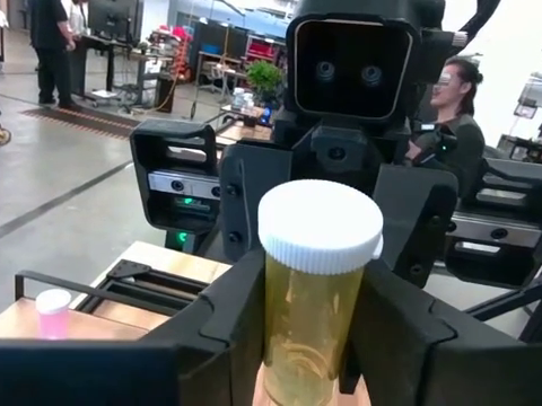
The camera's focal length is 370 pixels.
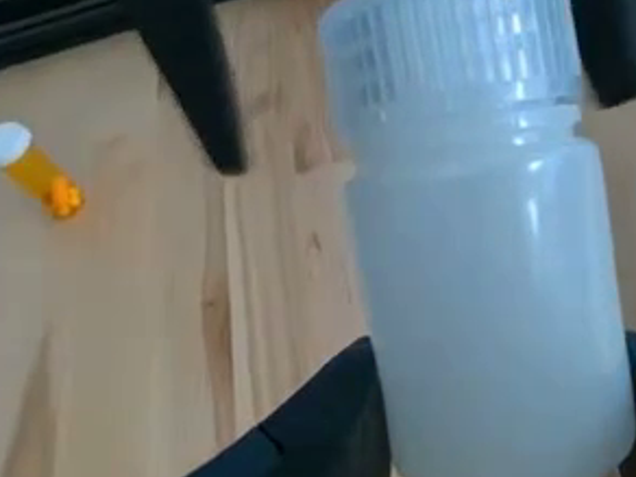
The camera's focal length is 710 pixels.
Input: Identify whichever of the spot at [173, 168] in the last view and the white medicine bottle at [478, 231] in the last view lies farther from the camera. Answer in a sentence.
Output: The spot at [173, 168] in the last view is further away.
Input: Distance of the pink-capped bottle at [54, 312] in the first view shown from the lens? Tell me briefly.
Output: Close to 31.8 cm.
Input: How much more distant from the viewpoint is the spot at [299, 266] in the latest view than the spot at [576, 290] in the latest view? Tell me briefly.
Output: Roughly 30.1 cm.
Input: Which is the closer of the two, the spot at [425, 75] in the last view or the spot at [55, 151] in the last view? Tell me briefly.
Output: Going with the spot at [425, 75] in the last view.
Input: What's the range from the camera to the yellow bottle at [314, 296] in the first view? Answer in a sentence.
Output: I'd estimate 8.3 cm.
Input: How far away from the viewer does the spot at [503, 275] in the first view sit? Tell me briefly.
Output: Roughly 17.0 cm.
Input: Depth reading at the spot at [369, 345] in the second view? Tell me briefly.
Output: Depth: 10.0 cm.
